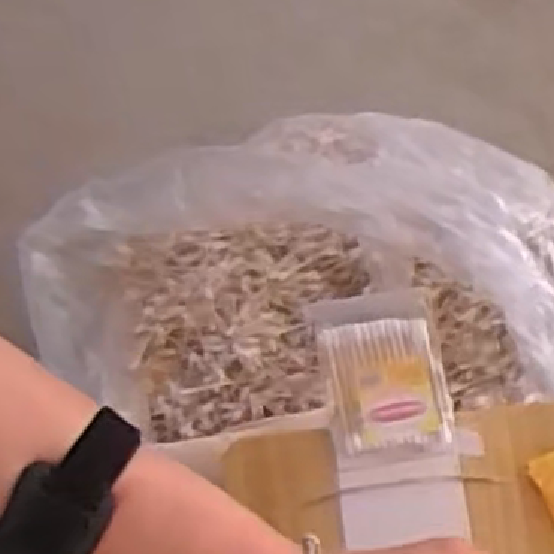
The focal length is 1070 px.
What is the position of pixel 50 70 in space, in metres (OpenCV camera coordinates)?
(-0.304, -0.276, 1.454)

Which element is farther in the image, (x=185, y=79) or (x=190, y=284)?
(x=185, y=79)

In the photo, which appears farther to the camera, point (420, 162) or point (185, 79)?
point (185, 79)

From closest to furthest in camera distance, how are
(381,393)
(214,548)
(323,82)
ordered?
(214,548) → (381,393) → (323,82)

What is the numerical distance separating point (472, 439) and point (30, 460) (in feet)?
0.783

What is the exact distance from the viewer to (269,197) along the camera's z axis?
95.8 centimetres

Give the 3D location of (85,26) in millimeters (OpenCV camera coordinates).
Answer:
(-254, -334, 1443)

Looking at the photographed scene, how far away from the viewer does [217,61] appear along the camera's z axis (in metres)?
1.381

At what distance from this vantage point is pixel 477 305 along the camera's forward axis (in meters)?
0.924

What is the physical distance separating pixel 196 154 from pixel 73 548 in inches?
25.28

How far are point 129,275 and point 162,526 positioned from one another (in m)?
0.628

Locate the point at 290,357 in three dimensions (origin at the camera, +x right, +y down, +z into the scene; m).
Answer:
(0.012, 0.070, 0.930)

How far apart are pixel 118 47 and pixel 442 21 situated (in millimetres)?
450

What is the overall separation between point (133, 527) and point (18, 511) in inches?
1.61

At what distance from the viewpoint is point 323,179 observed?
939 mm

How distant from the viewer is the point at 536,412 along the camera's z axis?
0.536 metres

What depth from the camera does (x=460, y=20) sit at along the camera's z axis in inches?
48.47

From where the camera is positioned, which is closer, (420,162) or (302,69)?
(420,162)

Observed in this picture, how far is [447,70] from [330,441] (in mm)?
779

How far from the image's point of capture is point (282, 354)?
932 millimetres

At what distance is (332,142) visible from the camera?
1.059m

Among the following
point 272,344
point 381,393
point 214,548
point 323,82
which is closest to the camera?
point 214,548

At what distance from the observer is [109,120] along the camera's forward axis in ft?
4.756
